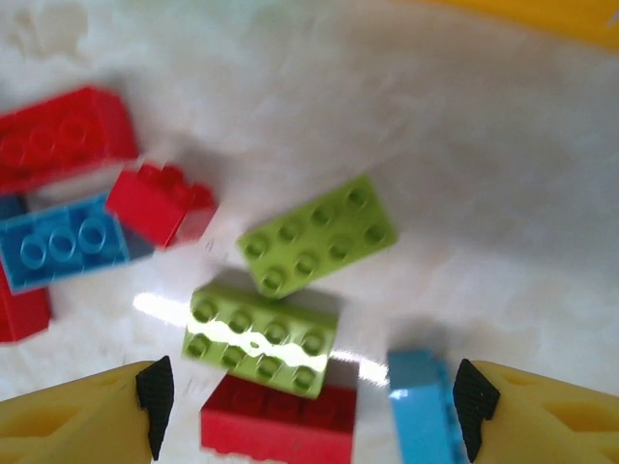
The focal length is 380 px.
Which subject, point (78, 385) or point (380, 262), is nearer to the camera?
point (78, 385)

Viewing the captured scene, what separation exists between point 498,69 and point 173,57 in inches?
5.48

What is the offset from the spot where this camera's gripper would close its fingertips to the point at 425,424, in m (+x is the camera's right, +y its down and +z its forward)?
(0.043, 0.036, 0.049)

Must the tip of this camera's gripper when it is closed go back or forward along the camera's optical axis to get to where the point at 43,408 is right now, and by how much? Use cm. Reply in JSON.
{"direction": "back", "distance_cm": 2.4}

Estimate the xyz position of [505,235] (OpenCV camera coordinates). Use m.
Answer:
(0.082, 0.000, 0.158)

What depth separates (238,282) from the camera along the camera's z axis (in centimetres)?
18.0

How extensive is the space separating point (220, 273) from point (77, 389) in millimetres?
108

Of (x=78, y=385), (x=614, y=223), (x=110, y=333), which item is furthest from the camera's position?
(x=110, y=333)

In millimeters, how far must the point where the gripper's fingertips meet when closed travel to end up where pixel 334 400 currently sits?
86

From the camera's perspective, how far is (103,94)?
16.1 cm

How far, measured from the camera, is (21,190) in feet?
0.63

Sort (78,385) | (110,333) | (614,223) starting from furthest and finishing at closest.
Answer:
(110,333)
(614,223)
(78,385)

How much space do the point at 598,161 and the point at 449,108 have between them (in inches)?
2.42

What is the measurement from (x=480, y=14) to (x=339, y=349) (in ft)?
0.50

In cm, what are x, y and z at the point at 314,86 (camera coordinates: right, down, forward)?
(0.2, -6.4, 16.3)

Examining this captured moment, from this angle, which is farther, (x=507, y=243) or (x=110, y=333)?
(x=110, y=333)

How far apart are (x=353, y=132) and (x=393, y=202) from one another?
3.4 cm

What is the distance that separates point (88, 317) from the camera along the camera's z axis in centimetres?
19.6

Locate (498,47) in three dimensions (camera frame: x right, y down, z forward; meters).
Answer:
(0.075, -0.075, 0.149)

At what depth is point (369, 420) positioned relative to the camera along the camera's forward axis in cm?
17.8

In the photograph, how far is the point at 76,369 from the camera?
202 mm

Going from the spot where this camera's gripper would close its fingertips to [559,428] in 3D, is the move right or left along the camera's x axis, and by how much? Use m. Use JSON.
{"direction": "right", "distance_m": 0.040}

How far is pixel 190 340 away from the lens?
164 millimetres

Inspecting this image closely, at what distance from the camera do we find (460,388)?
9.2cm

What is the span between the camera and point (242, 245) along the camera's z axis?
16.5cm

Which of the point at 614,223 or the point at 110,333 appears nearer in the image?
the point at 614,223

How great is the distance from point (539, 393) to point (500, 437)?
0.038 ft
